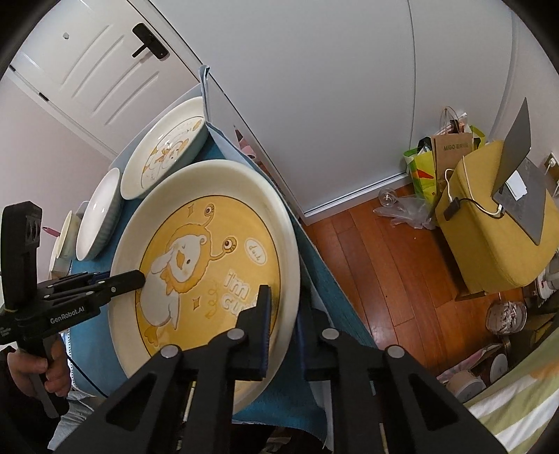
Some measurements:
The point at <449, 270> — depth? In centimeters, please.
Around 66.0 centimeters.

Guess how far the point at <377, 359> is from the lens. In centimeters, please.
It's roughly 6.5 centimeters from the lens.

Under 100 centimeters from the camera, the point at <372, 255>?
yes

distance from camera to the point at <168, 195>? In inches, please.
Approximately 7.5 inches.

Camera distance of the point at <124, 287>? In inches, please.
6.3 inches or so.

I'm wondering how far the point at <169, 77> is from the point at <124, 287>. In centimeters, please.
Around 117.9 centimeters.

